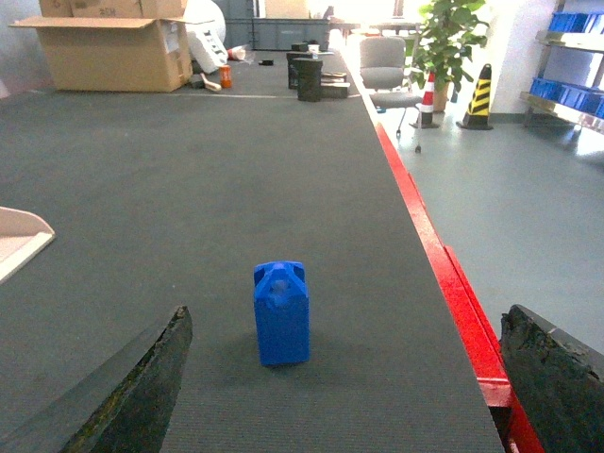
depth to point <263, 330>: 32.1 centimeters.
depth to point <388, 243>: 52.9 centimeters.
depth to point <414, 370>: 34.0 centimeters.
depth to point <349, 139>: 95.4 centimeters.
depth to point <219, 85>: 141.2 centimeters.
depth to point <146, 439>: 7.8 centimeters.
